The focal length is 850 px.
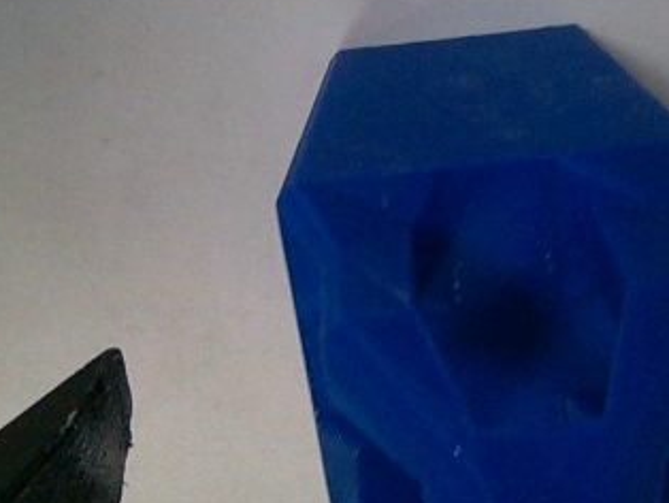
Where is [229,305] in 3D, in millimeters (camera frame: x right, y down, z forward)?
(-20, 10, 166)

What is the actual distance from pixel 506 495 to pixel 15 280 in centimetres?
12.0

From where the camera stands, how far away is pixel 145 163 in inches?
6.06

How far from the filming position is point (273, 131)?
15.0 centimetres

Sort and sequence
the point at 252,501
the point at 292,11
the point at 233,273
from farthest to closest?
1. the point at 252,501
2. the point at 233,273
3. the point at 292,11

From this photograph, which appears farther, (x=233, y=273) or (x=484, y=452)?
(x=233, y=273)

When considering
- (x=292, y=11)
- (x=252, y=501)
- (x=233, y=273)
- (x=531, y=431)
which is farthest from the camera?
(x=252, y=501)

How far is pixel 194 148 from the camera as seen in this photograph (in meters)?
0.152

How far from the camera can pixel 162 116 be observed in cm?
15.0

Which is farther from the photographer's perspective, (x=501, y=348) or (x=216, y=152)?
(x=216, y=152)

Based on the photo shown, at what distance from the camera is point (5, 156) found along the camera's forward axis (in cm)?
15.5

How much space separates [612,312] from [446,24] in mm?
78

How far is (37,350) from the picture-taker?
6.78 inches

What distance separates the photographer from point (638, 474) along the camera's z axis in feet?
0.245

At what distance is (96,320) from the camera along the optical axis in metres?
0.169

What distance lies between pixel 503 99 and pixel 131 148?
0.076m

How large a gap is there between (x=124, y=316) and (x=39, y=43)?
0.054 m

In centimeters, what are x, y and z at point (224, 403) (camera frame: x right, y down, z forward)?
(-2.2, 3.0, 17.6)

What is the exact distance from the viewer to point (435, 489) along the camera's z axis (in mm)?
75

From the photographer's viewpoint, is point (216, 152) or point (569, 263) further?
point (216, 152)

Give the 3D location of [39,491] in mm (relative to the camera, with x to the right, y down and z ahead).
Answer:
(-27, 22, 82)
